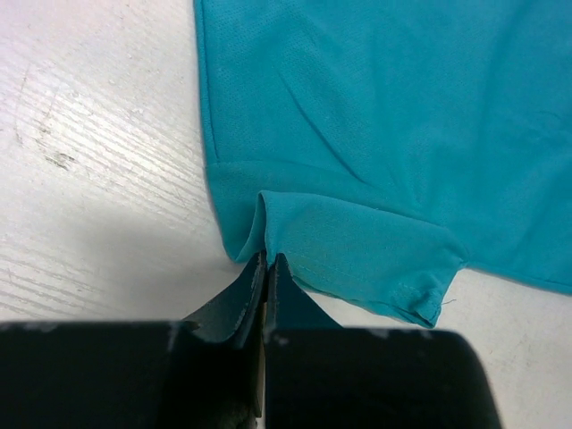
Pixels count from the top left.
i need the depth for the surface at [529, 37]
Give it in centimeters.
about 26.3 cm
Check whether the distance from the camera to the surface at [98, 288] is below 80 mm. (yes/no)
no
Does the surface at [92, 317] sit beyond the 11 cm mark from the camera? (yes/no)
yes
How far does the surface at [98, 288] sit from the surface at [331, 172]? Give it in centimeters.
about 12.7 cm
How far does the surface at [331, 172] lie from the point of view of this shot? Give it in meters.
about 0.195 m
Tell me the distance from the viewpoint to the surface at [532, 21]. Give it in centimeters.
about 26.3 cm
